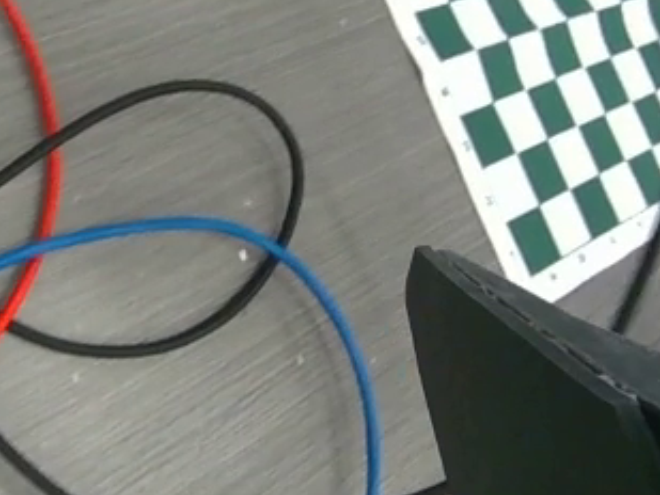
Prompt: Of the spot at (579, 201) and the spot at (248, 5), which one is farther from the camera? Tell me briefly.
Response: The spot at (579, 201) is further.

Prompt: Estimate how far from the lens the spot at (182, 43) is. Answer in millimeters. Tell me briefly.
Response: 493 millimetres from the camera.

Prompt: Which one is closer up, the spot at (385, 240) or the spot at (131, 199)? Tell me briefly.
Response: The spot at (131, 199) is nearer the lens.

Prompt: which one closer to camera, the spot at (618, 457) or the spot at (24, 233)? Tell me briefly.
Response: the spot at (618, 457)

Prompt: How far is the spot at (385, 240) away from the spot at (248, 5)? Answer in millimeters. Tell me briefly.
Response: It comes to 158 millimetres.

